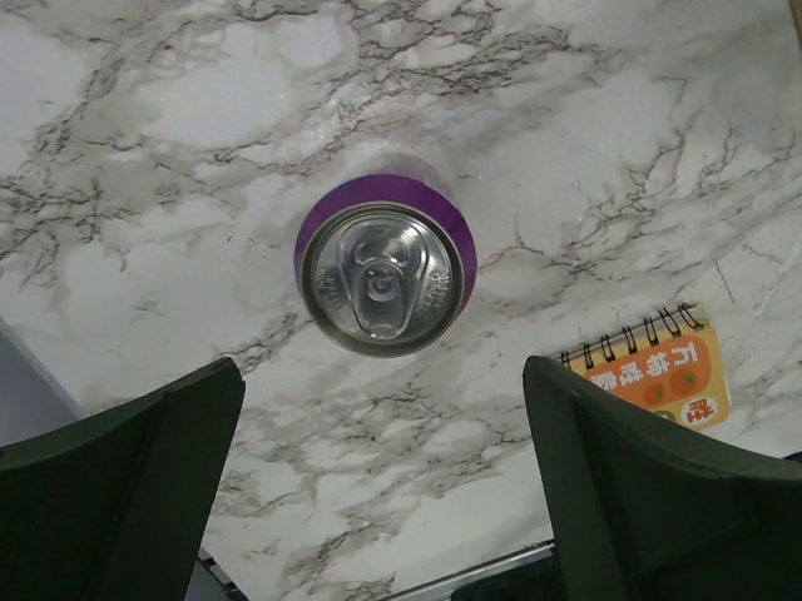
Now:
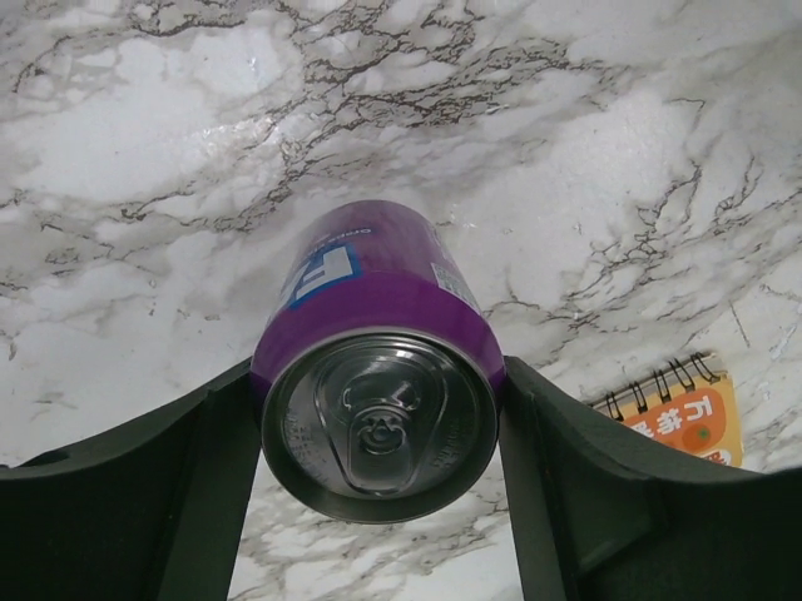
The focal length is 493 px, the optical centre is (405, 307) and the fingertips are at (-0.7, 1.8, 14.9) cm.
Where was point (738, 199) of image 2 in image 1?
[719, 166]
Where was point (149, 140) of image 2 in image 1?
[240, 100]
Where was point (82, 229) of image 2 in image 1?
[184, 169]
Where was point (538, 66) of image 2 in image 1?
[544, 48]
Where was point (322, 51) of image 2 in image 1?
[374, 34]
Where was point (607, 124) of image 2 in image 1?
[602, 97]
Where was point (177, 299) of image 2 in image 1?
[249, 229]
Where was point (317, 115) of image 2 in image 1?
[367, 84]
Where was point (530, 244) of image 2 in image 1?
[536, 197]
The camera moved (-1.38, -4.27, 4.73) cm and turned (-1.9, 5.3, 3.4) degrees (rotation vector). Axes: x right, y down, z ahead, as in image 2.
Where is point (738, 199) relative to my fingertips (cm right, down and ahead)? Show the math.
Same point in image 1: (719, 166)
Lens distortion: small
With the camera's turn undone = (719, 166) rotated by (1.9, -5.3, -3.4) degrees = (652, 140)
Disparity in x = 652 - 738 = -86 px
Pixels from centre = 652 - 405 = 247 px
Depth = (focal length * move right - pixels from centre * move ahead) / disparity = (493 * (-1.38) - 247 * 4.73) / (-86) = (-680.34 - 1168.31) / (-86) = -1848.65 / (-86) = 21.5 cm
Right of the camera ~ 14.7 cm
Down from the camera ~ -4.8 cm
From the fingertips = (right, down, depth) - fingertips = (14.7, -4.8, 21.5) - (-0.7, 1.8, 14.9) = (15.4, -6.6, 6.6) cm
Between the fingers? no
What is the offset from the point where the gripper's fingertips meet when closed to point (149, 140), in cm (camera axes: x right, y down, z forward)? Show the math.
Same point in image 1: (240, 100)
Lens distortion: small
With the camera's turn undone = (240, 100) rotated by (1.9, -5.3, -3.4) degrees = (171, 84)
Disparity in y = 84 - 140 = -56 px
Pixels from centre = 84 - 307 = -223 px
Depth = (focal length * move down - pixels from centre * move ahead) / disparity = (493 * (-4.27) - (-223) * 4.73) / (-56) = (-2105.11 - (-1054.79)) / (-56) = -1050.32 / (-56) = 18.8 cm
Right of the camera = (x - centre x) * depth / focal length = (149 - 405) * 18.8 / 493 = -9.8 cm
Down from the camera = (y - centre y) * depth / focal length = (140 - 307) * 18.8 / 493 = -6.4 cm
From the fingertips = (right, down, depth) - fingertips = (-9.8, -6.4, 18.8) - (-0.7, 1.8, 14.9) = (-9.1, -8.2, 3.9) cm
Between the fingers? no
